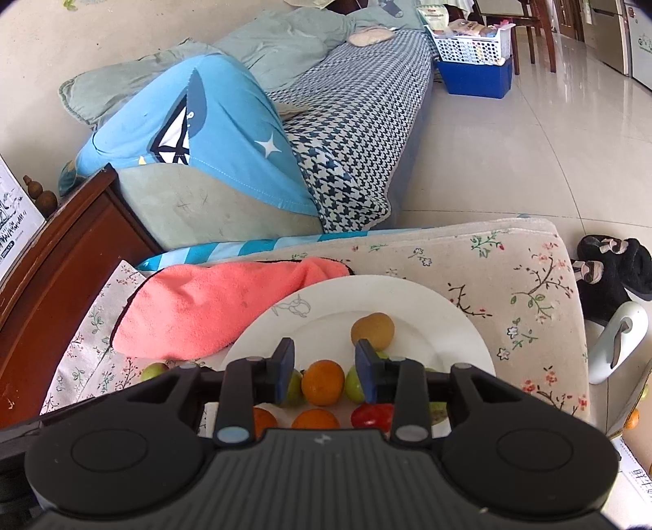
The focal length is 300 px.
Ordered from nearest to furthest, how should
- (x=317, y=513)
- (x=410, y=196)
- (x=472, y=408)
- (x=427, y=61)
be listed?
(x=317, y=513) < (x=472, y=408) < (x=410, y=196) < (x=427, y=61)

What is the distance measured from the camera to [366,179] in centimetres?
48.7

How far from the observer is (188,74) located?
0.235 m

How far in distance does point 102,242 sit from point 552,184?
1.079 meters

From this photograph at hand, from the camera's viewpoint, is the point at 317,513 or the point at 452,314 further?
the point at 452,314

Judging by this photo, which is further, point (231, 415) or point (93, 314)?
point (93, 314)

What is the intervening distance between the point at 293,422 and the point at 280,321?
0.305ft

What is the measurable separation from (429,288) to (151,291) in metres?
0.306

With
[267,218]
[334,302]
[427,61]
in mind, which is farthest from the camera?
[427,61]

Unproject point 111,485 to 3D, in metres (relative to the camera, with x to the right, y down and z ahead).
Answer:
(-0.037, 0.037, 0.034)

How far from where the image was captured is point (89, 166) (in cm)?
39.9

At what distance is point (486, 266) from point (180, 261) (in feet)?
1.318

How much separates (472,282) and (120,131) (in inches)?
17.62

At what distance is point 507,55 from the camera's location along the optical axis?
0.967 metres

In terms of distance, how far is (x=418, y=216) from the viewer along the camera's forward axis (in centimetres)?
77.0

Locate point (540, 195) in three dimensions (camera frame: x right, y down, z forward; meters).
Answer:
(0.602, -0.219, 0.659)

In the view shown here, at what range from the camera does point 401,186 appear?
702mm

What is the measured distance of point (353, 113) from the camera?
50.8cm

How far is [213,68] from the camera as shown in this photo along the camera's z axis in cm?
23.5

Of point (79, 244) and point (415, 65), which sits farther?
point (415, 65)

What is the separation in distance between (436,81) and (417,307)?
1.648 meters

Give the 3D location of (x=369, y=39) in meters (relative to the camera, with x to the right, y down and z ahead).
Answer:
(0.212, -1.047, 1.044)

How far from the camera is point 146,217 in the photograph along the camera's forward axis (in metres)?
0.449
